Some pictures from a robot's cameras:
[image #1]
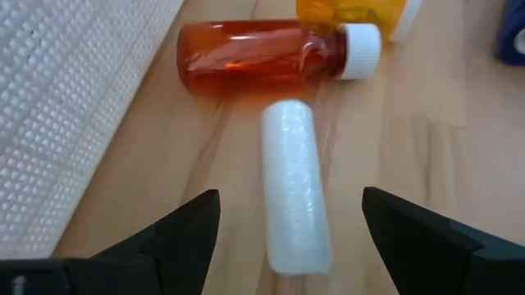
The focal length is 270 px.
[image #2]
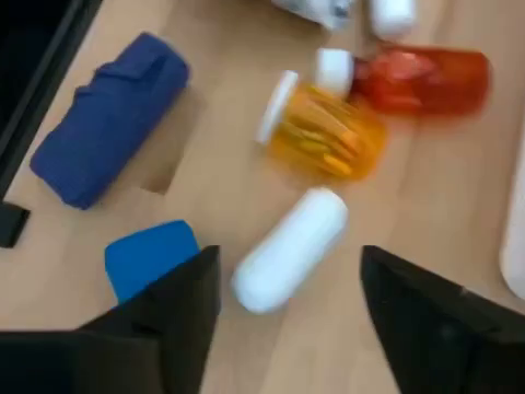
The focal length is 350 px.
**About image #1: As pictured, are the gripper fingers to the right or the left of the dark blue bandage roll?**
Left.

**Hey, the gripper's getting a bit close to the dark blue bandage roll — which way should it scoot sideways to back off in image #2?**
Right.

